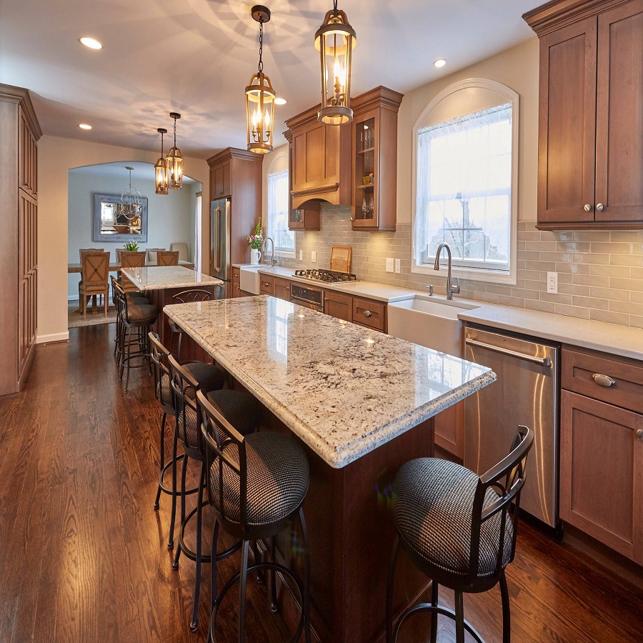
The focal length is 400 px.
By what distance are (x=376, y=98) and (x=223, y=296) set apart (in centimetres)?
361

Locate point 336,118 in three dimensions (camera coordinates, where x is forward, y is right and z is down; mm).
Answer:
(1443, 55, -733)

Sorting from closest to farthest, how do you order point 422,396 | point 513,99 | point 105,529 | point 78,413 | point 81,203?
point 422,396
point 105,529
point 513,99
point 78,413
point 81,203

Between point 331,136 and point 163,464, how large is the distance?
3101mm

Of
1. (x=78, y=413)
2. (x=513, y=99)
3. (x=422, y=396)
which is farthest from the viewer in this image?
(x=78, y=413)

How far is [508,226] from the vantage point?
8.91ft

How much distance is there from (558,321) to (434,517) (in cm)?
159

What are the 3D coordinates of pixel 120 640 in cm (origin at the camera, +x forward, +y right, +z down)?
(139, -70, 111)

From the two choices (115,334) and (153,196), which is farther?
(153,196)

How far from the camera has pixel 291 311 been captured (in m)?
2.34

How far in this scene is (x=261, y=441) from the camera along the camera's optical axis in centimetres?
135

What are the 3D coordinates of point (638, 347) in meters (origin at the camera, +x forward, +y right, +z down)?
(1.64, 1.30, 0.11)

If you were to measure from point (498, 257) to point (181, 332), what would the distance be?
7.92ft

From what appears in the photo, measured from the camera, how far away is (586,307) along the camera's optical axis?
90.4 inches

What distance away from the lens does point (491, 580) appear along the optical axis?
99 cm

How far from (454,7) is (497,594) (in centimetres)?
289

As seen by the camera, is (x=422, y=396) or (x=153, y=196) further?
(x=153, y=196)

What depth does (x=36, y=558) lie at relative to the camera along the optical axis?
175 cm

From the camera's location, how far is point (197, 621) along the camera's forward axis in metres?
1.45

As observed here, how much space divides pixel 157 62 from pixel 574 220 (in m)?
3.01

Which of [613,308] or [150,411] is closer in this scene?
[613,308]

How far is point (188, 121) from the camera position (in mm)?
4383

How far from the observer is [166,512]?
2082 mm
